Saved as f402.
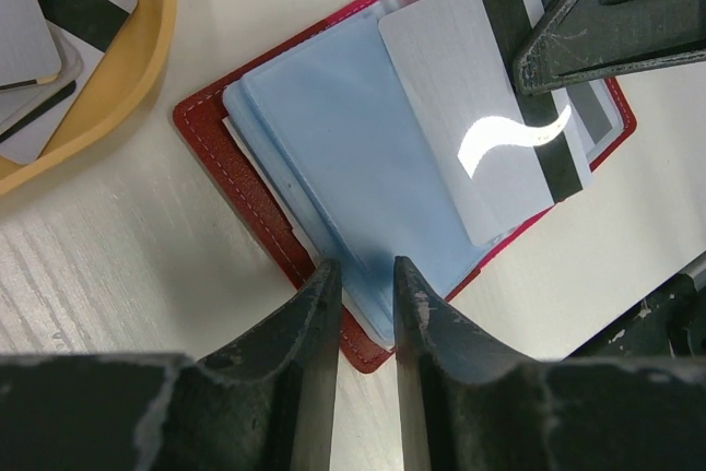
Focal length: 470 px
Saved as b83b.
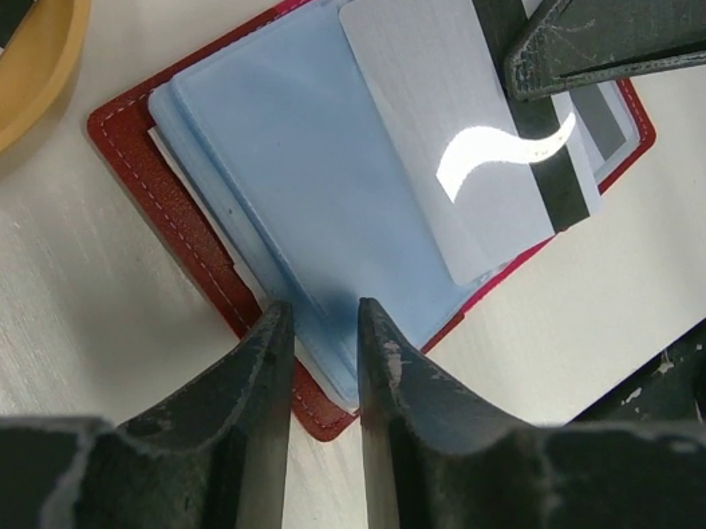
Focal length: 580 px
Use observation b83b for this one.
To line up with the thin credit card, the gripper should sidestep right.
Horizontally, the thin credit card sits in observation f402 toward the right.
